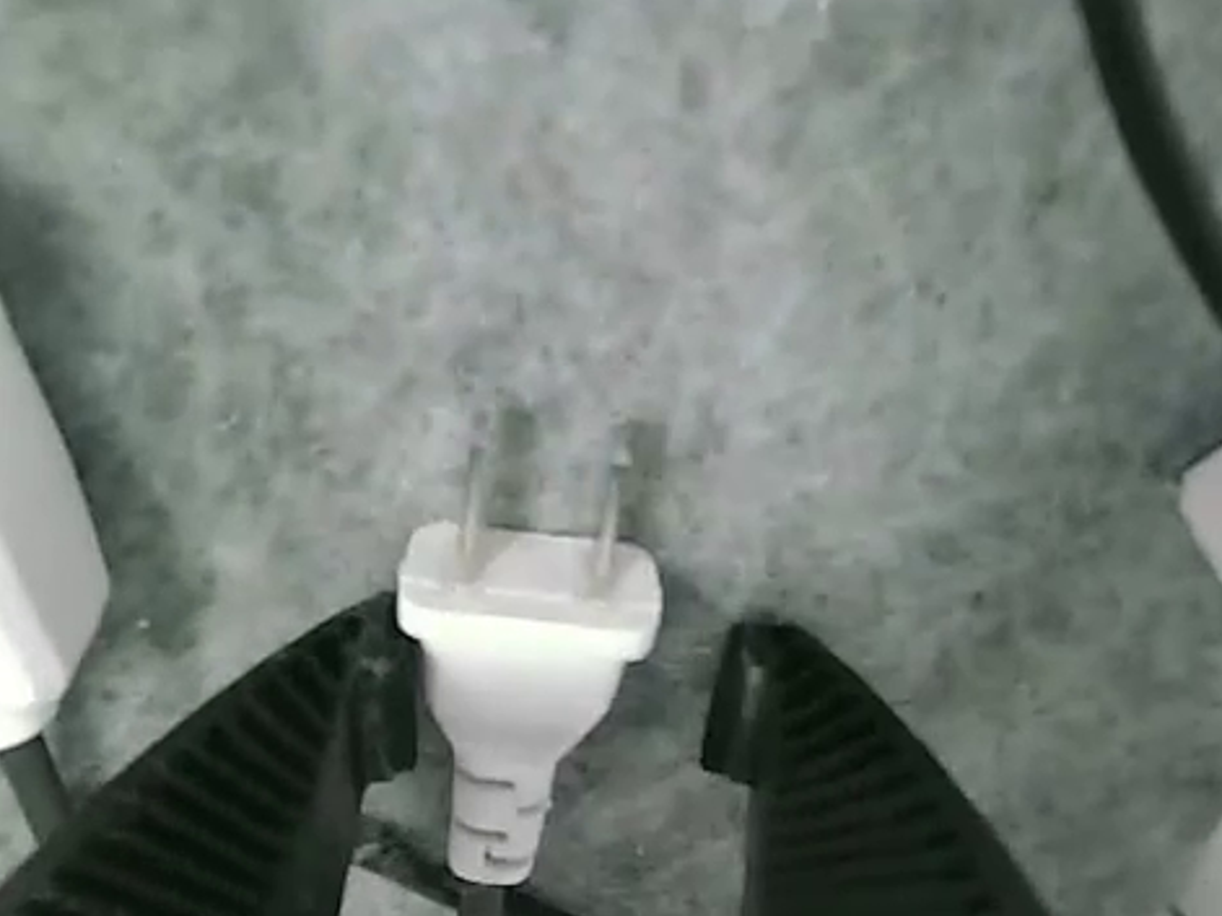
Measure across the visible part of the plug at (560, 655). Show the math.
True span ≈ 2.2 cm
Opposite edges: (427, 683), (654, 637)
Apparent span = √((654 − 427)² + (683 − 637)²) = 232 px
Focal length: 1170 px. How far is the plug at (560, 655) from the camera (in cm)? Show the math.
Distance = focal length × true span / apparent span = 1170 × 2.2 / 232 = 11.1 cm
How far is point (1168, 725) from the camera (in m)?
0.128
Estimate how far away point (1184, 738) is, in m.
0.129
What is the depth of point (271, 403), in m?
0.110
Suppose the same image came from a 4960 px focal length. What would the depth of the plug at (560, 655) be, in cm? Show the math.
Distance = focal length × true span / apparent span = 4960 × 2.2 / 232 = 47.0 cm
